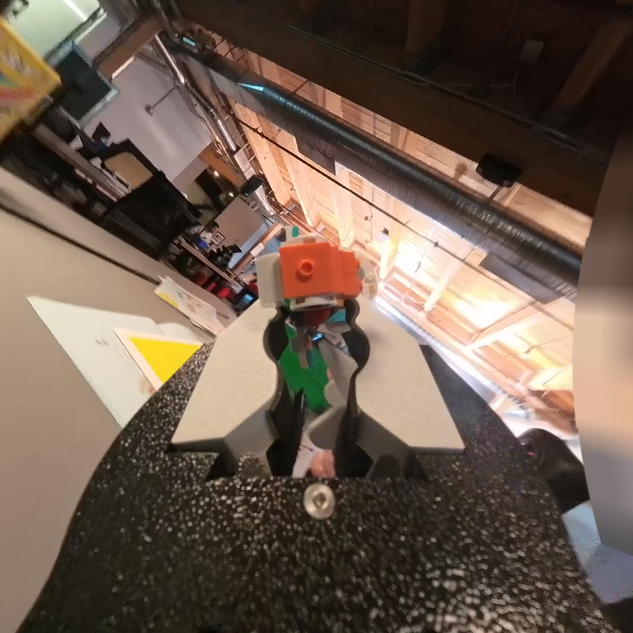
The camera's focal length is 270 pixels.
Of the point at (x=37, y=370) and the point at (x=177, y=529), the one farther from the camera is the point at (x=37, y=370).
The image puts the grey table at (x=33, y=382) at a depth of 5.9 inches.
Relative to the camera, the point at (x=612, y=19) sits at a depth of 54.3 inches.
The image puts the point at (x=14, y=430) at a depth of 4.8 inches.
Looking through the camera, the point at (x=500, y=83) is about 85.7 inches away.
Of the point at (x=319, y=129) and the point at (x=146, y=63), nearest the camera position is the point at (x=319, y=129).
